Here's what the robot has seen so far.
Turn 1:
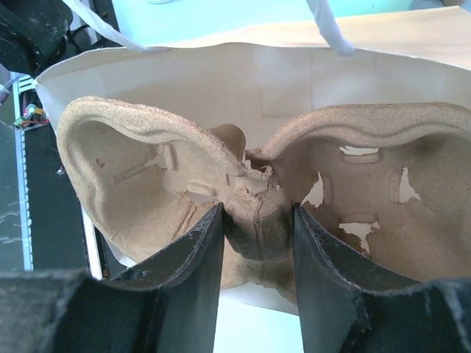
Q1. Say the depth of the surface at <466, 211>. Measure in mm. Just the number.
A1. 122

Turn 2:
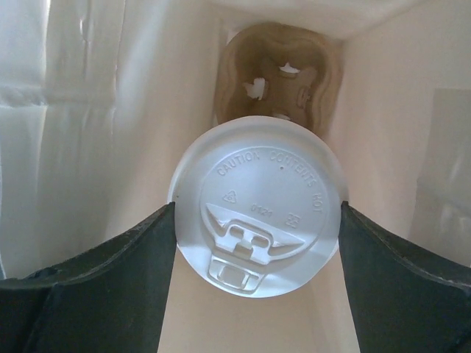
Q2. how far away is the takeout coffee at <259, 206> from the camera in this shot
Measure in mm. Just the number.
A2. 144

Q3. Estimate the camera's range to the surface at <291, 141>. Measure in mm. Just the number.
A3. 136

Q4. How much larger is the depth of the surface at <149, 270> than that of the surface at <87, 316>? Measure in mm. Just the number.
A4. 37

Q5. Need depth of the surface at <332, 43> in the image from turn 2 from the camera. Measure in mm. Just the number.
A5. 219

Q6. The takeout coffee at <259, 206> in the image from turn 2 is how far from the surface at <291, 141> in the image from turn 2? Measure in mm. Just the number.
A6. 33

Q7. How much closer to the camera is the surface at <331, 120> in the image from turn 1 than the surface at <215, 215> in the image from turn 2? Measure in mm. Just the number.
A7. 30

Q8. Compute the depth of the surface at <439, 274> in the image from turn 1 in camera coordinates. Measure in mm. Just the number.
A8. 131

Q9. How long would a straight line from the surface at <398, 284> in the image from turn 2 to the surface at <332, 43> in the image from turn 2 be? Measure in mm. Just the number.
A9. 187

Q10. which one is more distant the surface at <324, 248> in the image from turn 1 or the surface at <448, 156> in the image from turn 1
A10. surface at <448, 156> in the image from turn 1

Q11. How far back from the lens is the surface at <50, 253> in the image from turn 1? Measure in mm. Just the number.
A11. 368

